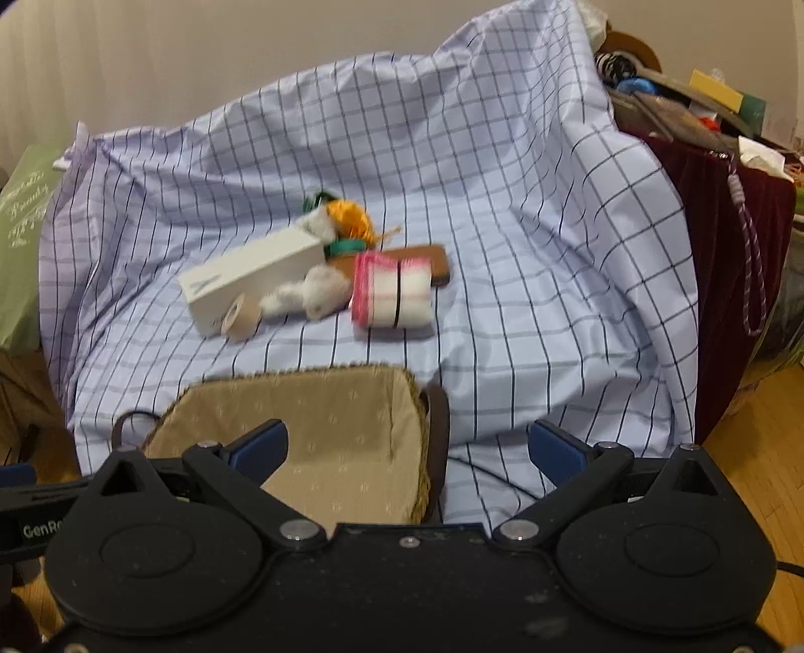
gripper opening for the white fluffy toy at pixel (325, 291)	0.047m.
